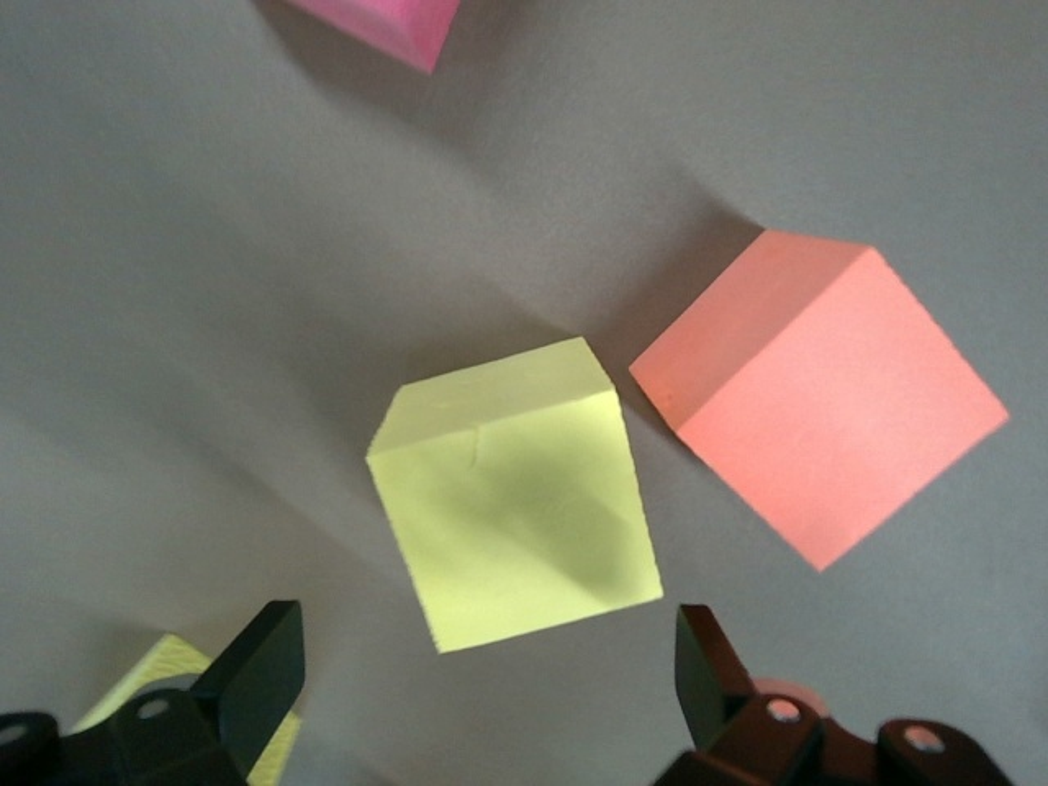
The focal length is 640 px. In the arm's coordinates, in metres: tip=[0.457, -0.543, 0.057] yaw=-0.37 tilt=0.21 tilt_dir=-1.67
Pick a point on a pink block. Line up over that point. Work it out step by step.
Pink block: at (806, 377)
Going straight down, the gripper lands at: (489, 640)
Gap right in the image ≈ 0.077 m
Gap up in the image ≈ 0.067 m
Image right, in the arm's axes = (cos(yaw), sin(yaw)) = (cos(-0.37), sin(-0.37)) = (0.932, -0.362)
Image up, in the arm's axes = (-sin(yaw), cos(yaw)) = (0.362, 0.932)
Move = gap right · image right + gap up · image up = 0.077 · (0.932, -0.362) + 0.067 · (0.362, 0.932) = (0.096, 0.035) m
Target = tip + move = (0.457, -0.543) + (0.096, 0.035) = (0.553, -0.508) m
Distance to move = √(0.096² + 0.035²) = 0.102 m
Lined up before the move (within 0.02 m)? 0.102 ≥ 0.02, so no
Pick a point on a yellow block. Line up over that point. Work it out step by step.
Yellow block: at (172, 659)
Going straight down, the gripper lands at: (489, 640)
Gap right in the image ≈ -0.117 m
Gap up in the image ≈ -0.045 m
Image right, in the arm's axes = (cos(yaw), sin(yaw)) = (cos(-0.37), sin(-0.37)) = (0.932, -0.362)
Image up, in the arm's axes = (-sin(yaw), cos(yaw)) = (0.362, 0.932)
Move = gap right · image right + gap up · image up = -0.117 · (0.932, -0.362) + (-0.045) · (0.362, 0.932) = (-0.125, 0.000) m
Target = tip + move = (0.457, -0.543) + (-0.125, 0.000) = (0.332, -0.543) m
Distance to move = √((-0.125)² + 0.000²) = 0.125 m
Lined up before the move (within 0.02 m)? 0.125 ≥ 0.02, so no
